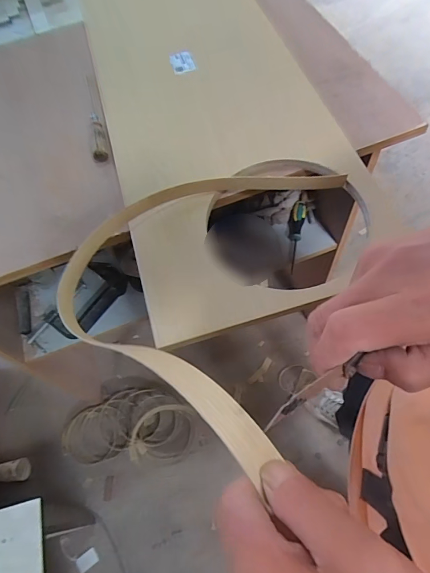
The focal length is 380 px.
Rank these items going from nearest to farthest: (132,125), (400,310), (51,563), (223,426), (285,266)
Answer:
(400,310)
(223,426)
(132,125)
(285,266)
(51,563)

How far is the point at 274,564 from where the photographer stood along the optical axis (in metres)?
0.153

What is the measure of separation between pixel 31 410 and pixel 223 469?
27.64 inches

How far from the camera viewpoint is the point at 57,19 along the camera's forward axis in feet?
5.017

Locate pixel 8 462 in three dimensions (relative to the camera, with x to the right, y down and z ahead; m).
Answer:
(-0.675, 0.576, 1.244)

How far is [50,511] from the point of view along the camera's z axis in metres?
1.197

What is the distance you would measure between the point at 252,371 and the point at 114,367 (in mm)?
494

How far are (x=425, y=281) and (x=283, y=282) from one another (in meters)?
0.815

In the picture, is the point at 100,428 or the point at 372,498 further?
the point at 100,428

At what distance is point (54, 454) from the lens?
4.208ft

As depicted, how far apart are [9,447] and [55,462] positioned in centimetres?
15.5

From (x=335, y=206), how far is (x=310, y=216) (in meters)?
0.069

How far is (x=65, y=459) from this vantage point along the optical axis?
4.178ft

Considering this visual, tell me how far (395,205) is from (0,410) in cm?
180.7

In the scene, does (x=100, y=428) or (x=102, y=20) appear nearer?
(x=102, y=20)

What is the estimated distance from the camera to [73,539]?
1.152 m

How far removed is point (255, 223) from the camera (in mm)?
997

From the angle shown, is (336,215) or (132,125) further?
(336,215)

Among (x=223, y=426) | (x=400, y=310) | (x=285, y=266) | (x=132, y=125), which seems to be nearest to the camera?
(x=400, y=310)

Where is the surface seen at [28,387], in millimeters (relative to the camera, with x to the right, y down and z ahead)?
(-678, 369, 1389)

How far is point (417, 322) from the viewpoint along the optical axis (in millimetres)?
177

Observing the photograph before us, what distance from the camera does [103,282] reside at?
97.9cm

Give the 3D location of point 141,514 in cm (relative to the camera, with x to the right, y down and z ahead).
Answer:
(-23.0, 70.9, 118.6)
